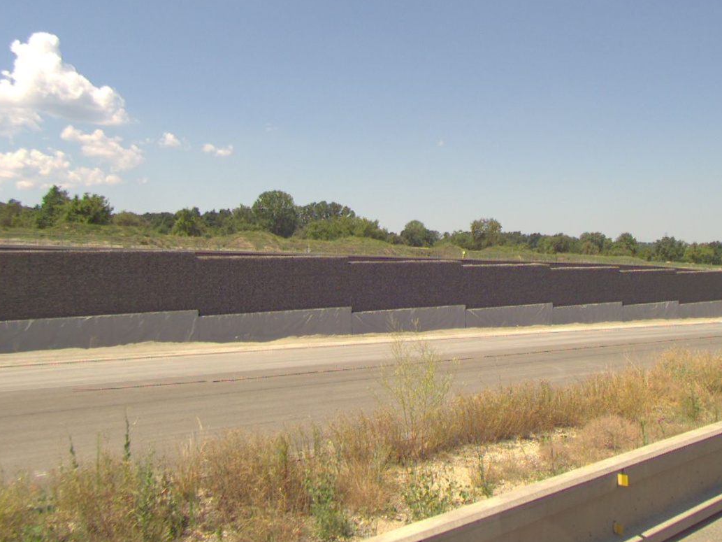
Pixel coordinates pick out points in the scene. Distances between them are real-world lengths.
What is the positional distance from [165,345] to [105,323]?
145 inches

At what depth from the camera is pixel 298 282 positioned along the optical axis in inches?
1606

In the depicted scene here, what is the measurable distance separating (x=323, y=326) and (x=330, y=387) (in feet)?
68.0

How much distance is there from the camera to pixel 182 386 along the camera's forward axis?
2113 cm

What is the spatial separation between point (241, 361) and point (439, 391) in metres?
10.3

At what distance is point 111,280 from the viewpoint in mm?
34408

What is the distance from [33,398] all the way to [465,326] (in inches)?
1176

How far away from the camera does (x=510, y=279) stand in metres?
52.0

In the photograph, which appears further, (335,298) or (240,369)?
(335,298)

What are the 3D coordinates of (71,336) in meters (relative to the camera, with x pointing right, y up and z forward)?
(-13.49, -2.92, 33.04)

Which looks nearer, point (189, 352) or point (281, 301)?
point (189, 352)

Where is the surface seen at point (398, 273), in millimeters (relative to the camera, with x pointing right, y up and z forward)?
(2482, -124, 45378)

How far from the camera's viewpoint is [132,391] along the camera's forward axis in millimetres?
19983

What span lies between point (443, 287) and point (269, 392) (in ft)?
96.0

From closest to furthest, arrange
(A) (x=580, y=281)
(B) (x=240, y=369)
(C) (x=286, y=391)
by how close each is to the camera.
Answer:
(C) (x=286, y=391), (B) (x=240, y=369), (A) (x=580, y=281)

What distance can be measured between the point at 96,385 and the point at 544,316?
130 ft

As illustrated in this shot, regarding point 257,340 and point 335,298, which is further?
point 335,298

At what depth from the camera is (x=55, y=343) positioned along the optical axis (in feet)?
107

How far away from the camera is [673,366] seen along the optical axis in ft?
40.3

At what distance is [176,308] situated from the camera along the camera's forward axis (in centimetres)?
3637

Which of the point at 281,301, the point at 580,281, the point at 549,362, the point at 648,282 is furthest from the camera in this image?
the point at 648,282

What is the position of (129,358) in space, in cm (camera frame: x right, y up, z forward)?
(-937, -343, 2870)

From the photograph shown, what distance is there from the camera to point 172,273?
36240 millimetres
